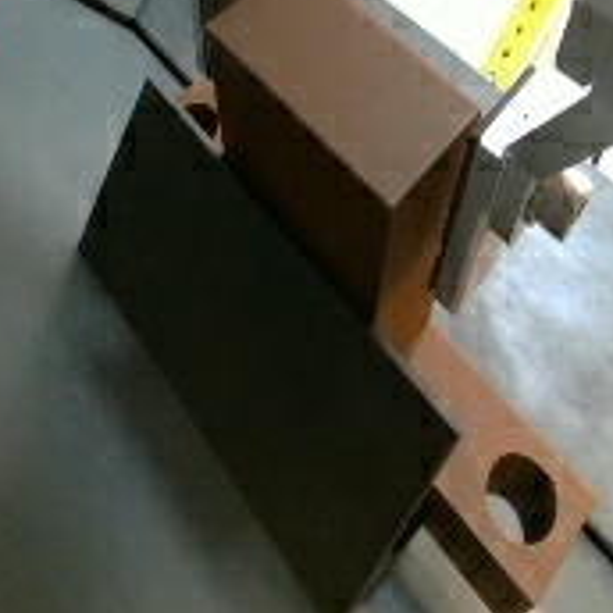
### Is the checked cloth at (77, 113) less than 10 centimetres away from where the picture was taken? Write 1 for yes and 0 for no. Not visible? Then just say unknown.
unknown

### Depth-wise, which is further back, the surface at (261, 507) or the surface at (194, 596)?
the surface at (261, 507)

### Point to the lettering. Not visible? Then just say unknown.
unknown

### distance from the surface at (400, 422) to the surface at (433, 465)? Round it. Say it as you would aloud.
one centimetre

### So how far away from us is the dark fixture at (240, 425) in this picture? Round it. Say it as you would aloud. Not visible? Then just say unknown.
fifteen centimetres

